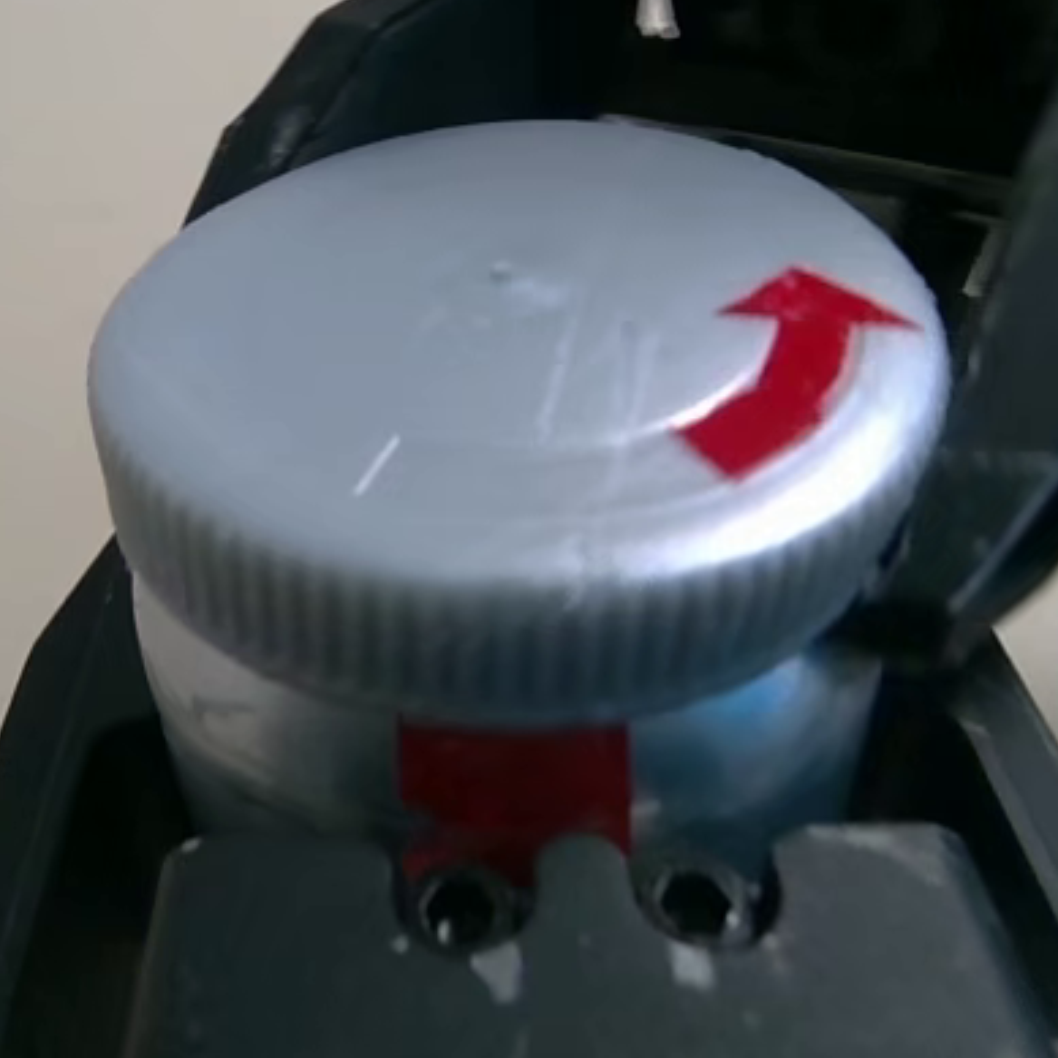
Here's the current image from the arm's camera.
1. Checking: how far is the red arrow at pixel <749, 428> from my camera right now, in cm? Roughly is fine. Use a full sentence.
The distance between the lens and the red arrow at pixel <749, 428> is 6 centimetres.
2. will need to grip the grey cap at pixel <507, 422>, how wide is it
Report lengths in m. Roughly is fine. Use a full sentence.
Side to side, the width of the grey cap at pixel <507, 422> is about 0.05 metres.
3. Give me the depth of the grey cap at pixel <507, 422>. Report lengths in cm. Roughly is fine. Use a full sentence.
Seen from the camera, the grey cap at pixel <507, 422> lies at a depth of 7 centimetres.
